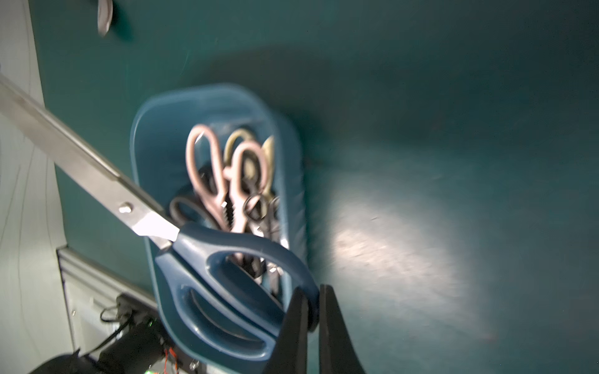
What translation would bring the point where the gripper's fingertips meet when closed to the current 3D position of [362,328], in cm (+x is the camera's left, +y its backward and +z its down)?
(-6.4, -11.9, 8.7)

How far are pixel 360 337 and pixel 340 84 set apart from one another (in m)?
0.233

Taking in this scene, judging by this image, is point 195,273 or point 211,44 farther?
point 211,44

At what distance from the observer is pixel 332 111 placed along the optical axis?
0.631 ft

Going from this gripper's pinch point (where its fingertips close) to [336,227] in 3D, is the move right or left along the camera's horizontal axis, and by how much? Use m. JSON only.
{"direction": "right", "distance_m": 0.035}

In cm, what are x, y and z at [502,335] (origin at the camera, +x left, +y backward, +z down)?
(-16.5, -17.0, 11.4)

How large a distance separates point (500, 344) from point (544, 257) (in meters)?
0.076

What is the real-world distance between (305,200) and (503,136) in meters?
0.162

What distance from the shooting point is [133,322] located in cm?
34.3

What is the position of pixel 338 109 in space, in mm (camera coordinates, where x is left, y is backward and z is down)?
(-35, -191, -64)

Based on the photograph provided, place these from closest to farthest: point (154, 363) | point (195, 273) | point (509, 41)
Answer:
point (195, 273)
point (509, 41)
point (154, 363)

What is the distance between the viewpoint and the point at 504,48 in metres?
0.145

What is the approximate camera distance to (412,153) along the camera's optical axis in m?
0.174

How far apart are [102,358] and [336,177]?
365mm

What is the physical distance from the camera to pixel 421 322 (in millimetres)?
193

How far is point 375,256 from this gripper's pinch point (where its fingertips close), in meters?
0.125

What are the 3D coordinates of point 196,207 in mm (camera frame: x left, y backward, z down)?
(106, -214, 21)

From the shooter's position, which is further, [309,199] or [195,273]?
[309,199]

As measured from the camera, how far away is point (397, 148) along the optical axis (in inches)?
6.99

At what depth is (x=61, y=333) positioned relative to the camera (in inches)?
18.24

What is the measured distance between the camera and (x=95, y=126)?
0.324m

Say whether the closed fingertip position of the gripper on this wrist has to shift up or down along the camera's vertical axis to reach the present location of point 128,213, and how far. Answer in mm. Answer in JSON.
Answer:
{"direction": "up", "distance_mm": 38}

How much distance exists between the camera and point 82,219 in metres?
0.381

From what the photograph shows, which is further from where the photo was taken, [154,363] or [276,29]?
[154,363]

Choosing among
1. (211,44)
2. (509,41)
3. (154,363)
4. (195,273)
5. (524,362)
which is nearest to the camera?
(195,273)

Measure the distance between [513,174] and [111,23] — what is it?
0.469 metres

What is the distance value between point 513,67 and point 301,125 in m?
0.159
